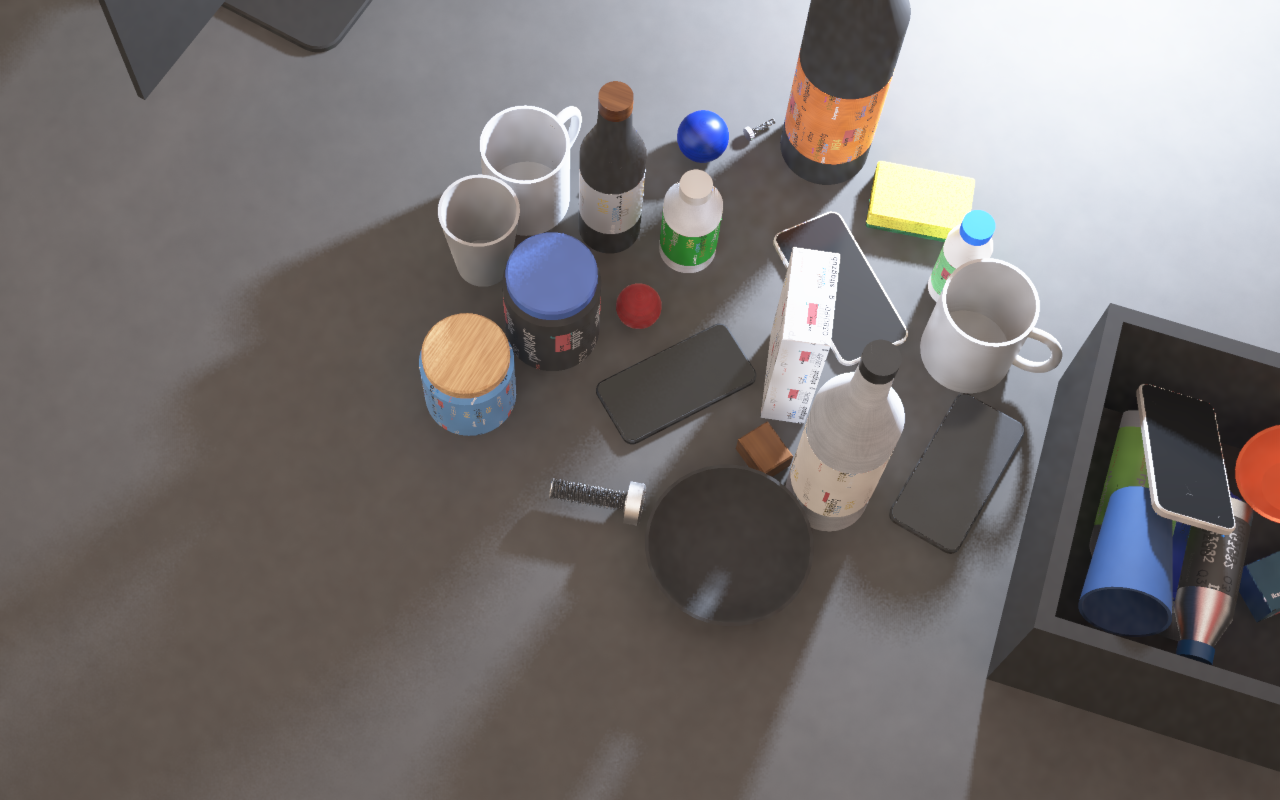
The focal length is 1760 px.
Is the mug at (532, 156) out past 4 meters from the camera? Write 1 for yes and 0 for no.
0
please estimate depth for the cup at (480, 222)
1.66 meters
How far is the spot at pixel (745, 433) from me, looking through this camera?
1.62 meters
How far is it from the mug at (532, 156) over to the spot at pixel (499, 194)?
0.11 meters
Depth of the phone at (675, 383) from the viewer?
1.63 meters
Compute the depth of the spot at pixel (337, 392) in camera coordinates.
1.62 meters
